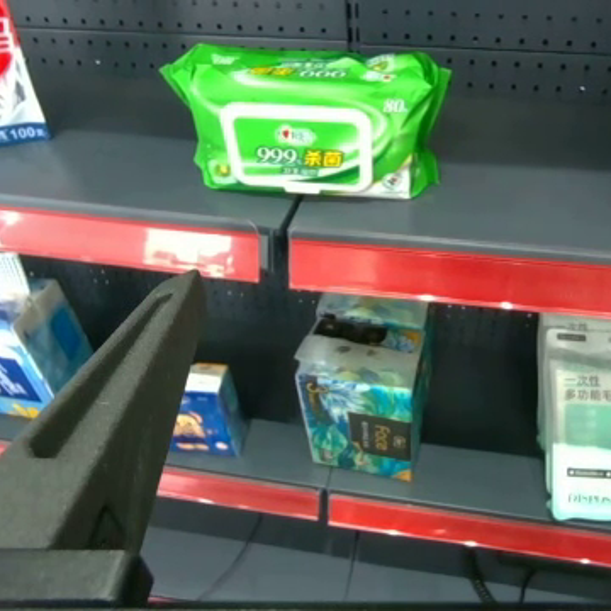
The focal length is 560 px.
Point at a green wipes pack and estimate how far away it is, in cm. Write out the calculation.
Location: (299, 124)
Opposite edges: (192, 116), (429, 126)
Apparent span = √((429 - 192)² + (126 - 116)²) = 237 px
Physical span ≈ 18.3 cm
Depth = focal length · physical span / apparent span = 560 · 18.3 / 237 = 43.2 cm
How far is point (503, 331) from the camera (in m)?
0.805
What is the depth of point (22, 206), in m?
0.459
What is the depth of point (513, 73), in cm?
59.8
